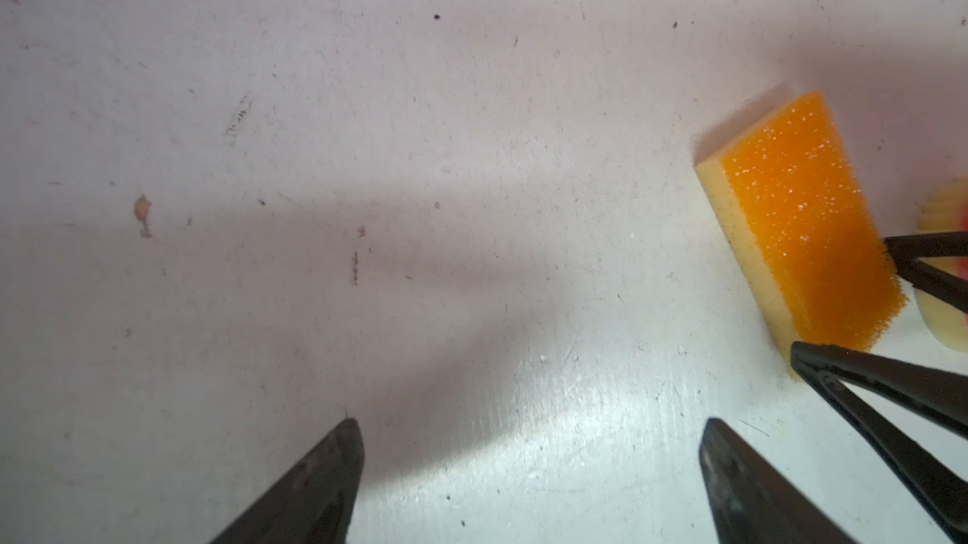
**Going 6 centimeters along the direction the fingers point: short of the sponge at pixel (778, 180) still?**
yes

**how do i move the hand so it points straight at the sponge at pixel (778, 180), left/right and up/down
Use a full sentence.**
For the TCP to aim directly at the sponge at pixel (778, 180), the required in-plane correction is 11.2 centimeters to the right and 2.9 centimeters up.

